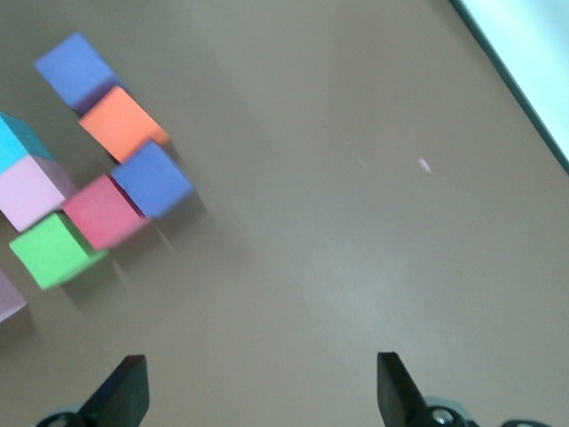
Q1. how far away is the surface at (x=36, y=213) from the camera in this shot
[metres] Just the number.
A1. 0.416

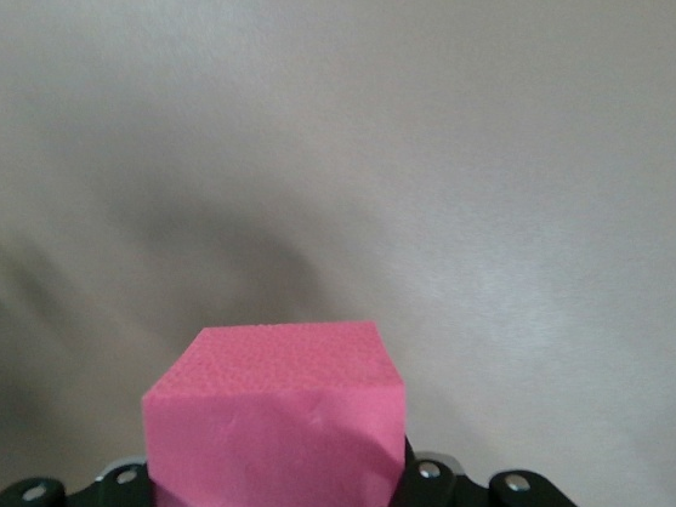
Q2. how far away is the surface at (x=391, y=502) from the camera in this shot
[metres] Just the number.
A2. 0.100

